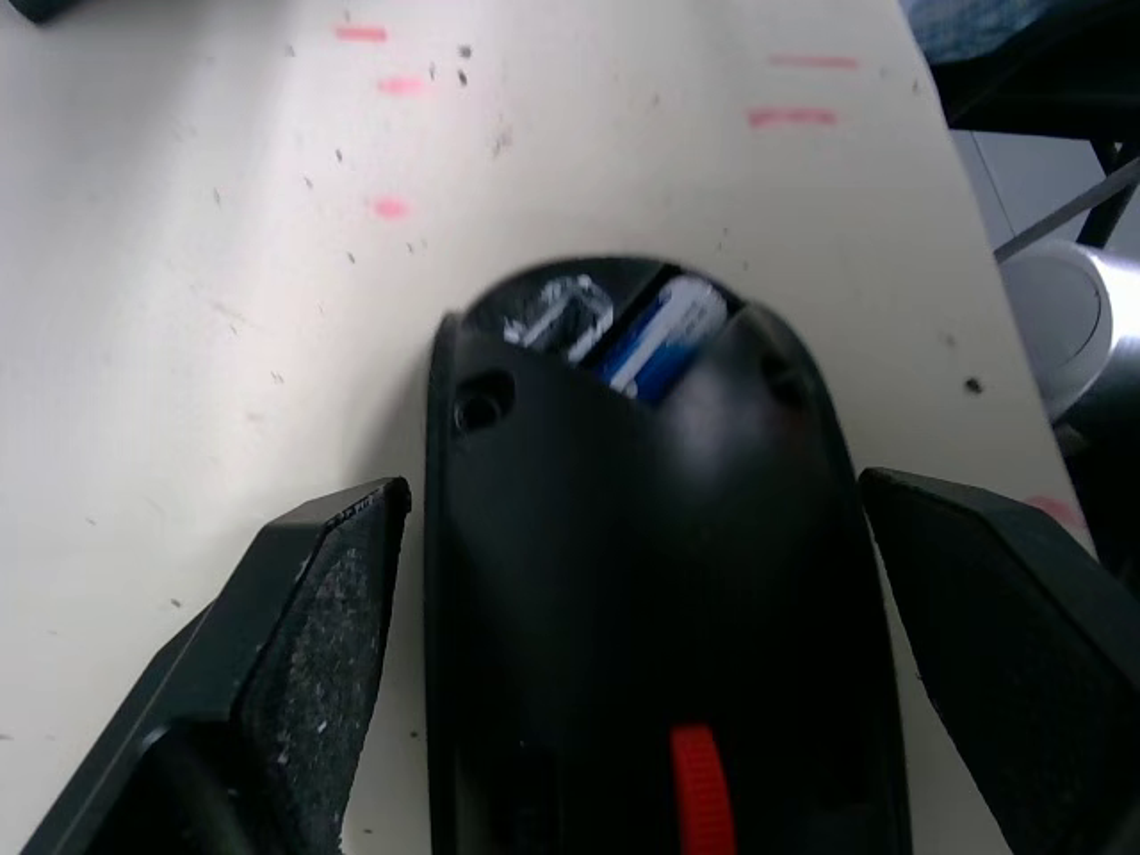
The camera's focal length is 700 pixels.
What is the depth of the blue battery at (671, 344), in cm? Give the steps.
Physical span ~ 1.1 cm
Edge pixels: (638, 316), (691, 361)
Apparent span = sqrt((691 - 638)**2 + (361 - 316)**2) = 70 px
Distance from the camera = focal length * physical span / apparent span = 700 * 1.1 / 70 = 11.0 cm
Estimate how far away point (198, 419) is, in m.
0.112
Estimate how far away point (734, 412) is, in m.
0.101
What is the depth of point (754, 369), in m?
0.105
